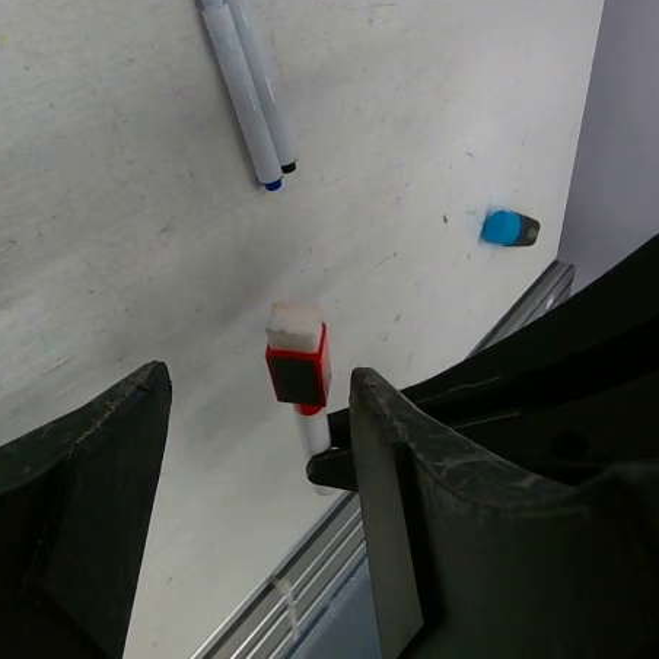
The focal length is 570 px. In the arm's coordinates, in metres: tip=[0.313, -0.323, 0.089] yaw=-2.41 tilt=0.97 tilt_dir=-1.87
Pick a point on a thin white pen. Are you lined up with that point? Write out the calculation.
Thin white pen: at (216, 10)
Going straight down, the gripper lands at: (257, 379)
Offset right in the image ≈ 0.052 m (measured in the arm's xy plane; from this camera angle, the point appears left of the landing spot)
Offset up in the image ≈ 0.089 m
Image right, in the arm's axes = (cos(yaw), sin(yaw)) = (cos(-2.41), sin(-2.41)) = (-0.744, -0.668)
Image up, in the arm's axes = (-sin(yaw), cos(yaw)) = (0.668, -0.744)
Move = offset right * image right + offset up * image up = 0.052 * (-0.744, -0.668) + 0.089 * (0.668, -0.744) = (0.021, -0.101) m
New position = tip + move = (0.313, -0.323) + (0.021, -0.101) = (0.334, -0.424) m
Length of the move = sqrt(0.021^2 + (-0.101)^2) = 0.103 m
Lined up (within 0.02 m)? 0.103 >= 0.02, so no
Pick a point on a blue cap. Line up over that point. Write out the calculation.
Blue cap: at (503, 225)
Going straight down, the gripper lands at: (257, 379)
Offset right in the image ≈ 0.341 m
Offset up in the image ≈ -0.047 m (measured in the arm's xy plane; from this camera angle, the point appears above the landing spot)
Image right, in the arm's axes = (cos(yaw), sin(yaw)) = (cos(-2.41), sin(-2.41)) = (-0.744, -0.668)
Image up, in the arm's axes = (-sin(yaw), cos(yaw)) = (0.668, -0.744)
Move = offset right * image right + offset up * image up = 0.341 * (-0.744, -0.668) + (-0.047) * (0.668, -0.744) = (-0.285, -0.193) m
New position = tip + move = (0.313, -0.323) + (-0.285, -0.193) = (0.028, -0.516) m
Length of the move = sqrt((-0.285)^2 + (-0.193)^2) = 0.344 m
Already lined up (within 0.02 m)? 0.344 >= 0.02, so no
